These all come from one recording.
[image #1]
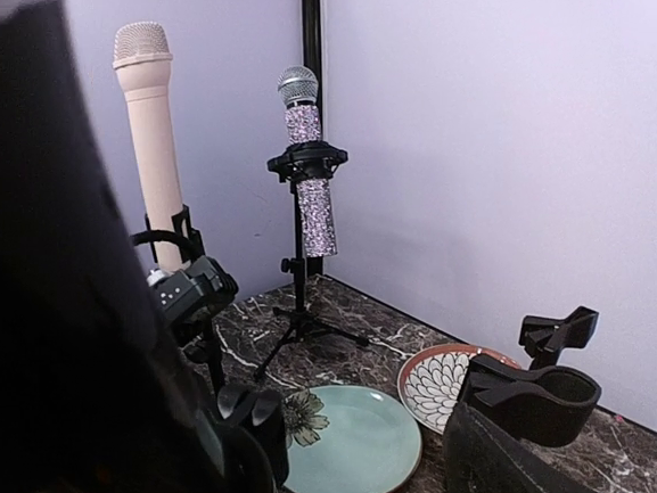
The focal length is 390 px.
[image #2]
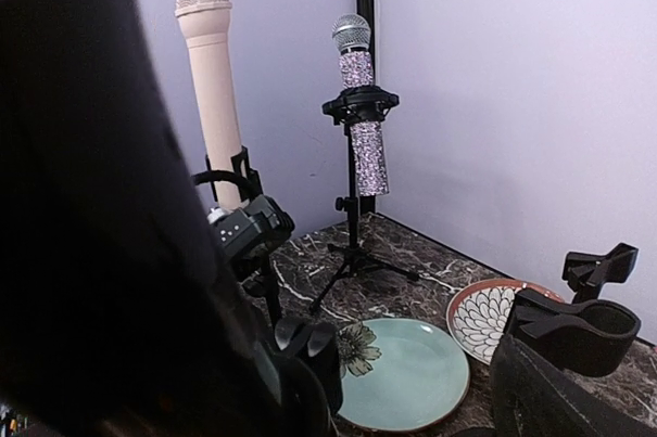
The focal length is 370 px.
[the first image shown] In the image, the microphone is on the left.
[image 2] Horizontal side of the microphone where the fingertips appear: right
